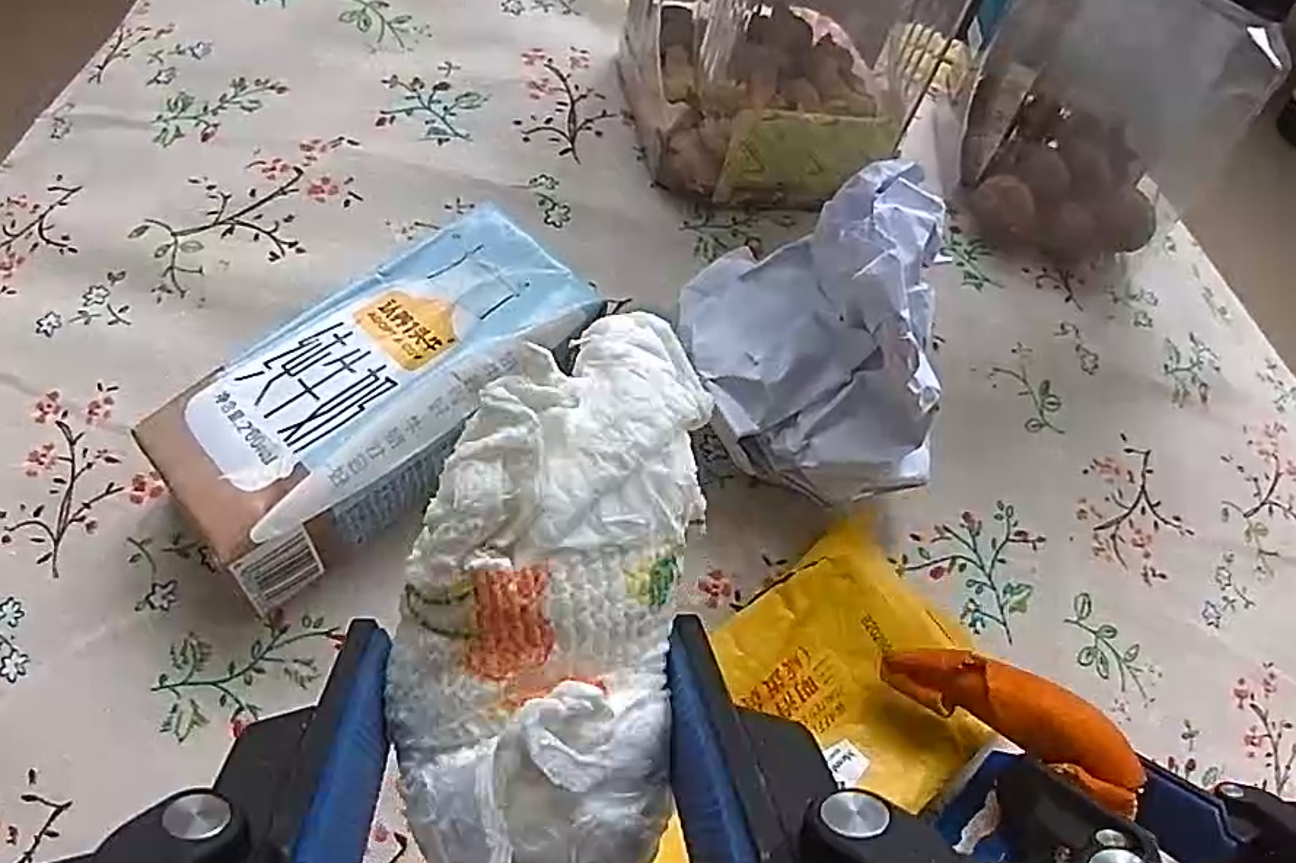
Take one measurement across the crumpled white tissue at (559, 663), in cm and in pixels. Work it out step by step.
Physical size ≈ 3.3 cm
Opposite edges: (394, 646), (665, 675)
Size in the image = √((665 - 394)² + (675 - 646)²) = 273 px
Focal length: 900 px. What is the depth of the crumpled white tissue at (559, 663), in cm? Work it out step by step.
Depth = focal length × physical size / size in the image = 900 × 3.3 / 273 = 10.9 cm
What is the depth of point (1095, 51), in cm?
23.1
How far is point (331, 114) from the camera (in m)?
0.305
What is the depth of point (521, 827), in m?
0.095
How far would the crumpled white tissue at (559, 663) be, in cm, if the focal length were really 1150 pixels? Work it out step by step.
Depth = focal length × physical size / size in the image = 1150 × 3.3 / 273 = 13.9 cm
